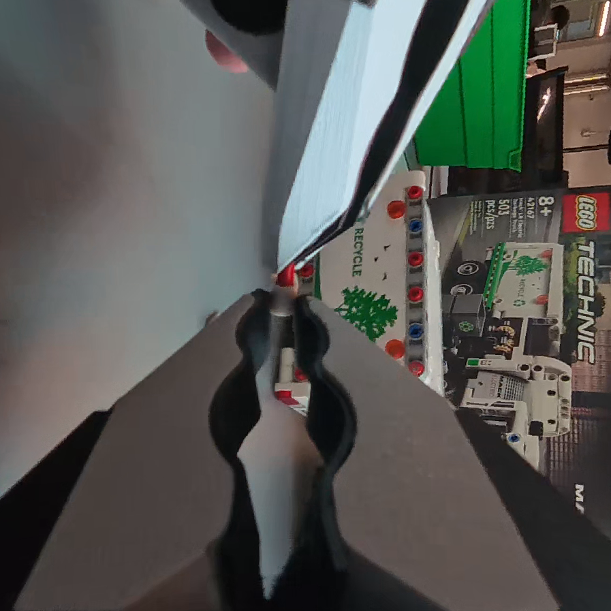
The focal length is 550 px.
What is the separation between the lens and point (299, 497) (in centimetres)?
26.3

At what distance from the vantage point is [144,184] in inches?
6.04

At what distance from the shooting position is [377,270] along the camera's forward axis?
24.0 centimetres

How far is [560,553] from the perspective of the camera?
0.226ft

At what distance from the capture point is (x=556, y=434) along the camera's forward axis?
491 millimetres

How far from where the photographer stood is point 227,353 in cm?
10.8

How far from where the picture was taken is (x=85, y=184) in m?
0.132

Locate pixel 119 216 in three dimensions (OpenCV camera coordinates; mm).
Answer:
(-48, -21, 143)

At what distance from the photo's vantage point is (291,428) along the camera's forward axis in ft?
0.840

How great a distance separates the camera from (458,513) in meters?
0.074
